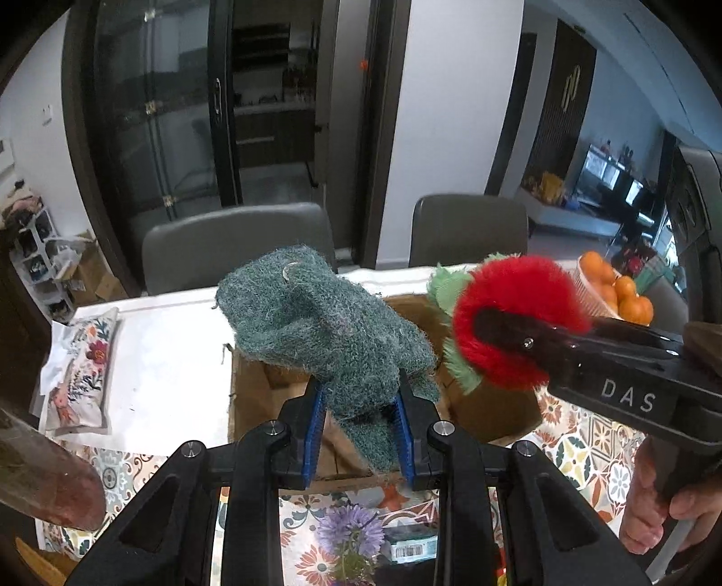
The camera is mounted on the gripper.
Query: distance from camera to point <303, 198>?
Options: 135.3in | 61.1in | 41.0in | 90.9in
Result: 90.9in
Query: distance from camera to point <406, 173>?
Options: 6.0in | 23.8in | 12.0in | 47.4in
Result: 47.4in
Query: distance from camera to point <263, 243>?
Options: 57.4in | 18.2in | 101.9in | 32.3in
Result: 18.2in
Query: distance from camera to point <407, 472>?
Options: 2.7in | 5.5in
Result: 2.7in
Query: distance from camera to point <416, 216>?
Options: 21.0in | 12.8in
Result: 21.0in
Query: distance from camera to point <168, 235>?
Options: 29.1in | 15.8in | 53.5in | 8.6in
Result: 15.8in
